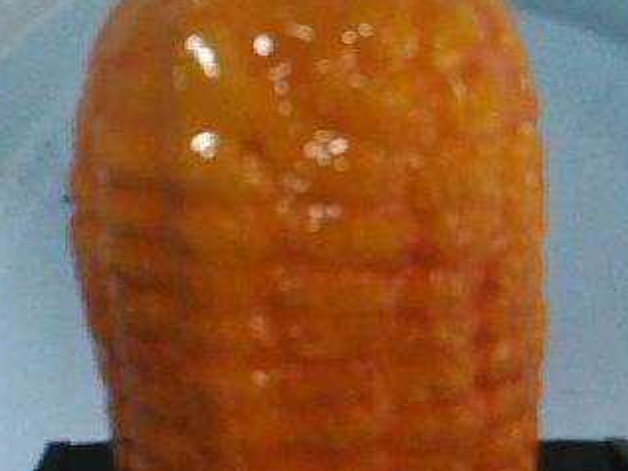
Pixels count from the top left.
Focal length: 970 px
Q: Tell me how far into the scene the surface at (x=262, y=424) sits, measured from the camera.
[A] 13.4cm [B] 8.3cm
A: B
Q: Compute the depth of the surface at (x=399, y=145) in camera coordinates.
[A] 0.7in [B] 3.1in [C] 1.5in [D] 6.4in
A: B
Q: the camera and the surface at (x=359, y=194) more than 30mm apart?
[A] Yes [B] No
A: A
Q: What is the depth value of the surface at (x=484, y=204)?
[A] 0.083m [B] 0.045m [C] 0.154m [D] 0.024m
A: A
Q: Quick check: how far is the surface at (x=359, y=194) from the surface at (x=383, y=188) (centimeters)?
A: 0.2cm.
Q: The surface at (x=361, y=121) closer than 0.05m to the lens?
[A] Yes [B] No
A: B
